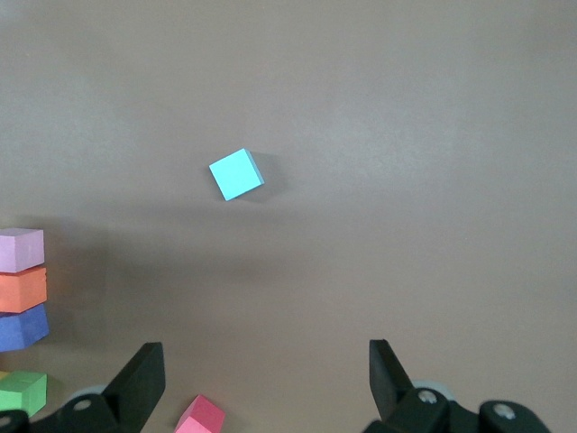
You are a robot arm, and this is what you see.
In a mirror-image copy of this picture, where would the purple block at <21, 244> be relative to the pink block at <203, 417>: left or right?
Right.
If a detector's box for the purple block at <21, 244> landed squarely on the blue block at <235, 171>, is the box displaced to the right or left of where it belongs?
Right.
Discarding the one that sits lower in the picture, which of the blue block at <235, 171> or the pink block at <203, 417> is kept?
The blue block.
